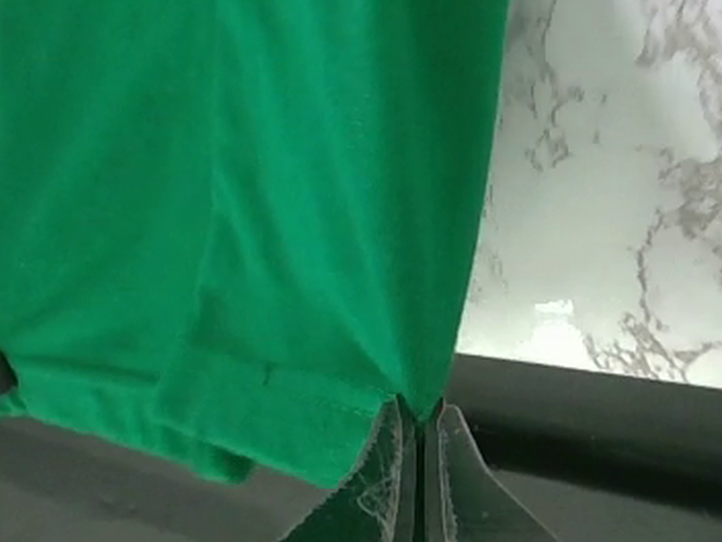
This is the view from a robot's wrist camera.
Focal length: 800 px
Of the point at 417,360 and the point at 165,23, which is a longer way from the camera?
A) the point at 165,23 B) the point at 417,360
A) the point at 165,23
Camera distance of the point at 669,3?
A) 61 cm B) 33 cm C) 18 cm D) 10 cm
C) 18 cm
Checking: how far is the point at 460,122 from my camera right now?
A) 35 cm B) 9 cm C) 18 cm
C) 18 cm
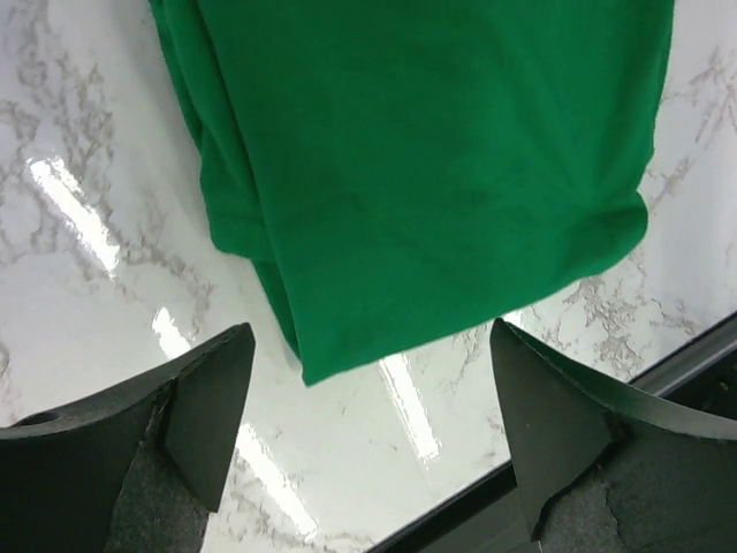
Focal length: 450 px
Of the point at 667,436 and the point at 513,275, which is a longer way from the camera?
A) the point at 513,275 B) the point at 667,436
A) the point at 513,275
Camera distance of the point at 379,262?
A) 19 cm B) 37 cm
A) 19 cm
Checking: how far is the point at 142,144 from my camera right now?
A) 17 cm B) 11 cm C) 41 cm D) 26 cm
A) 17 cm
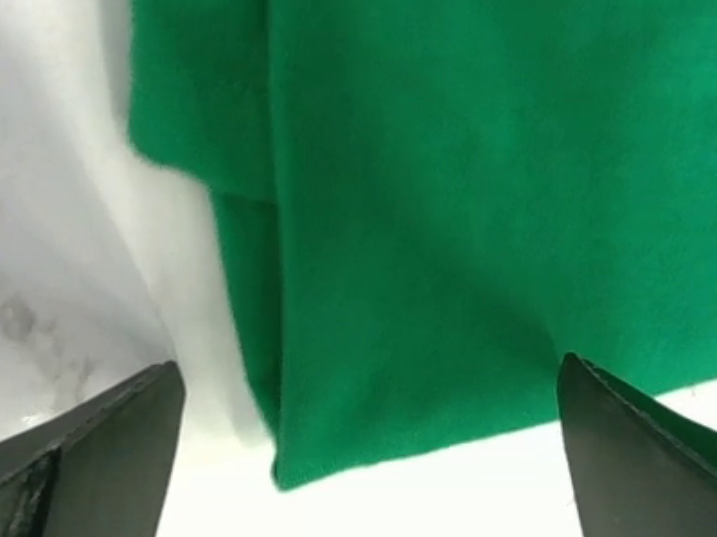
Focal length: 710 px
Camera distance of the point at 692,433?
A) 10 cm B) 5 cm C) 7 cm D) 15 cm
A) 10 cm
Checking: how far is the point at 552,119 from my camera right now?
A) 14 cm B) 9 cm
A) 14 cm
